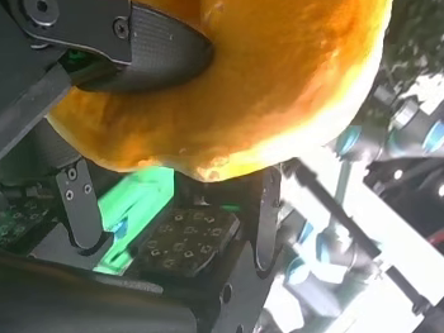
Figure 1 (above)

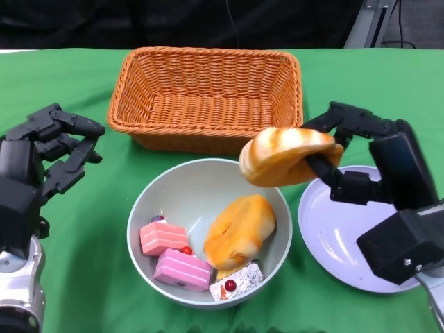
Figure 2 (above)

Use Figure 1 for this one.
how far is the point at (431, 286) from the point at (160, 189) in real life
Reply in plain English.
A string stretched from the point at (160, 189) to the point at (431, 286) would measure 1.36m.
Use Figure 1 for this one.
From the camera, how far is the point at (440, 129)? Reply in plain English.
The distance between the lens and the point at (440, 129) is 1.23m.
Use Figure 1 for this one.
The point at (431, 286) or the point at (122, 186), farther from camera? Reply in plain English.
Of the pair the point at (431, 286) and the point at (122, 186), the one farther out is the point at (431, 286).
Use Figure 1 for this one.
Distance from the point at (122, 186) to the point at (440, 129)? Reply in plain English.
Taking depth into account, the point at (440, 129) and the point at (122, 186) are 0.81m apart.
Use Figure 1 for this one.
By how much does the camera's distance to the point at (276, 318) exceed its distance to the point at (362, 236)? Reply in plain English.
The range offset of the point at (276, 318) beyond the point at (362, 236) is 0.83m.
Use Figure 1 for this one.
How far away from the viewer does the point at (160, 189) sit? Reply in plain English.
The photo places the point at (160, 189) at a depth of 1.02m.
